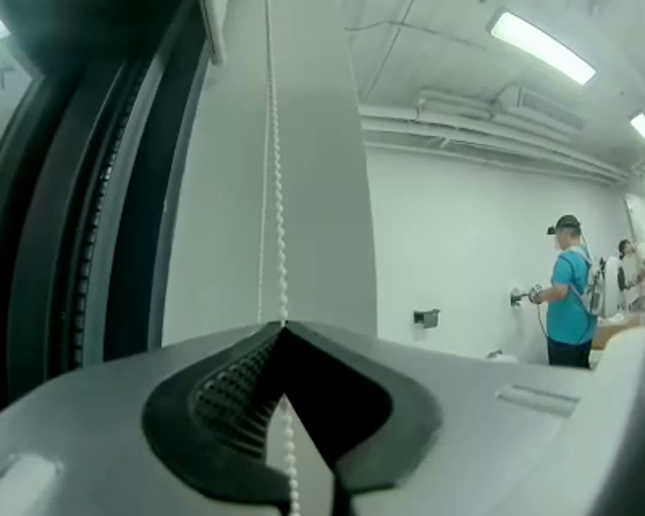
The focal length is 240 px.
<question>Estimate the camera's range to the point at column 448, row 20.</question>
<answer>1.052 metres.</answer>
<question>Which object, the point at column 109, row 133 or the point at column 383, row 89, has more distance to the camera?</question>
<answer>The point at column 383, row 89.</answer>
<question>What distance separates the point at column 388, row 306 from the point at column 80, row 283?</question>
<answer>1.942 metres.</answer>
<question>Which is further off, the point at column 421, row 5 or the point at column 80, row 283?</question>
<answer>The point at column 421, row 5.</answer>
<question>Not the pixel distance, the real one: how far is the point at column 383, row 89 from the point at column 109, row 133?</question>
<answer>2.117 metres.</answer>
